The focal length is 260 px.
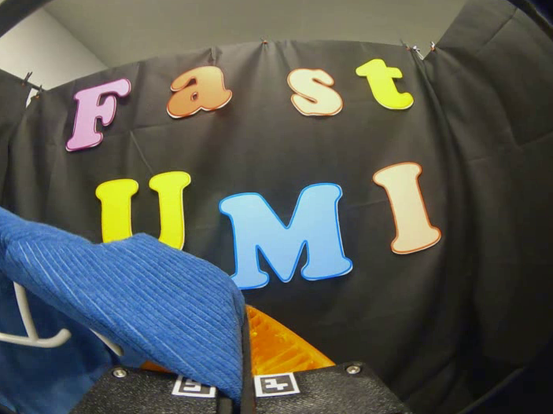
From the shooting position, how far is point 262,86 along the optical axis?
773mm

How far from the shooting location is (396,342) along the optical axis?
0.633 meters

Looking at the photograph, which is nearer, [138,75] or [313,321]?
[313,321]

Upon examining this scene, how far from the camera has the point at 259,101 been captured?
75.8 cm

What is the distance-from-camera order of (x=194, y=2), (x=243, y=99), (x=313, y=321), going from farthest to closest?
(x=194, y=2) → (x=243, y=99) → (x=313, y=321)

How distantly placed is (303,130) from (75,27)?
2402mm

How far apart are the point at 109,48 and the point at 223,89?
2.072m

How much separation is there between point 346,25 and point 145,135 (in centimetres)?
240.4

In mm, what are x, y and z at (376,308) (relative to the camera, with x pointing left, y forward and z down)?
(-308, 655, 341)

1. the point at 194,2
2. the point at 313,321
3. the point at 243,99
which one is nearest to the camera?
the point at 313,321

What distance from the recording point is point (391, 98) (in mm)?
788

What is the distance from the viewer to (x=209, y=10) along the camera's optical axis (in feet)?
4.832

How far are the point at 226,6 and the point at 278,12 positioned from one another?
1.567 feet

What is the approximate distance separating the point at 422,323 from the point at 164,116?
117.0cm

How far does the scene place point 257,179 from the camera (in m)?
0.709

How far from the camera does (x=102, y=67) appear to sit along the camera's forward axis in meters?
1.745

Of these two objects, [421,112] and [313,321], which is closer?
[313,321]

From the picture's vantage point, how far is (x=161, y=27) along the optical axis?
1526mm

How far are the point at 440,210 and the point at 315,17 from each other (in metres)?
2.254

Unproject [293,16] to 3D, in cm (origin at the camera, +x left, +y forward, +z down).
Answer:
(-26.4, 169.9, -197.6)

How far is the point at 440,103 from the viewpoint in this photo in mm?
768

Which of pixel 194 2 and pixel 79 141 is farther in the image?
pixel 194 2

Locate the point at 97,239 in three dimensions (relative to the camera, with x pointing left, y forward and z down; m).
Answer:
(0.539, 0.625, 0.124)
